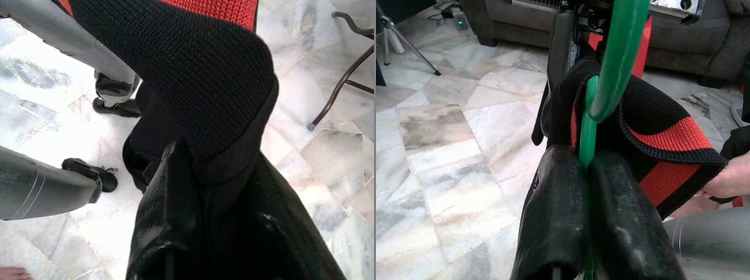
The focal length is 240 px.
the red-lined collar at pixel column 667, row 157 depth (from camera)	90 mm
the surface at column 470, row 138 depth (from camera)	1135 mm
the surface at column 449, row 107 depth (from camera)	1274 mm
